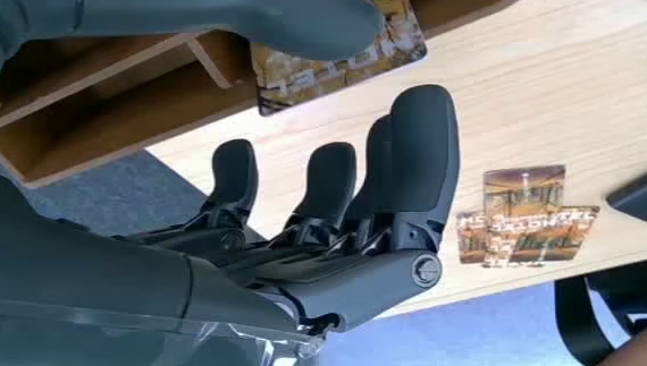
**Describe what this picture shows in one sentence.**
A dark robotic hand reaches over a light wooden table, with a patterned card near its thumb, a brown compartmented box at the upper left and more printed cards lying on the right.

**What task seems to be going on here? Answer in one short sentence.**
A robotic hand seems to be handling printed cards at a table.

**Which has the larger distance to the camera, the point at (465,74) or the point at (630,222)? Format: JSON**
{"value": "point at (630,222)"}

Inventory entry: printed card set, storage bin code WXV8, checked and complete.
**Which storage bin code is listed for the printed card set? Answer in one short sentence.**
The storage bin code is WXV8.

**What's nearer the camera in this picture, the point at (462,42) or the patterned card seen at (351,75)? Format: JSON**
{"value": "patterned card seen at (351,75)"}

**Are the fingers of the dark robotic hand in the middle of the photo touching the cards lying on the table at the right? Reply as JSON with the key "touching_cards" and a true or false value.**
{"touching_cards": false}

